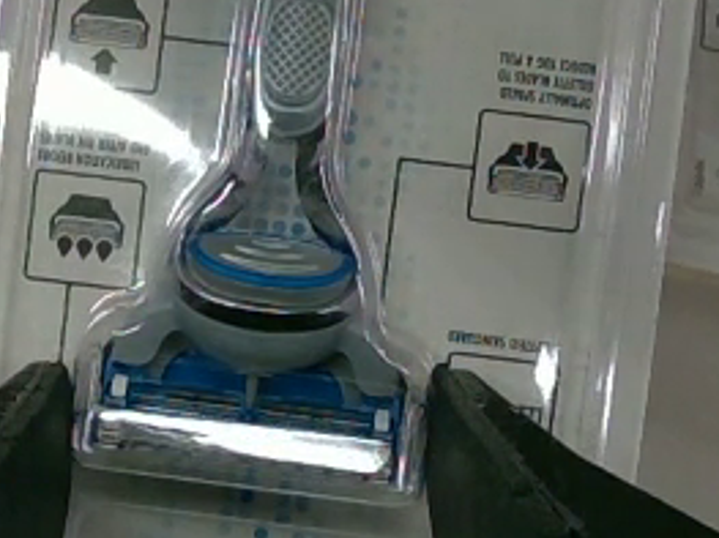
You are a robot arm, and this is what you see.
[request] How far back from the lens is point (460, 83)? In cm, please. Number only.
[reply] 14.9
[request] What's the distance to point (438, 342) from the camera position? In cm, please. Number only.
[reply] 15.1
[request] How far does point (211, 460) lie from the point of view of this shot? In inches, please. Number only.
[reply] 5.5
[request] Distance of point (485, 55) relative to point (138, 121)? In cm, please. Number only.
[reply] 4.8
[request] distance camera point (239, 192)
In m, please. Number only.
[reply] 0.139
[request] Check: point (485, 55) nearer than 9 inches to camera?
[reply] yep
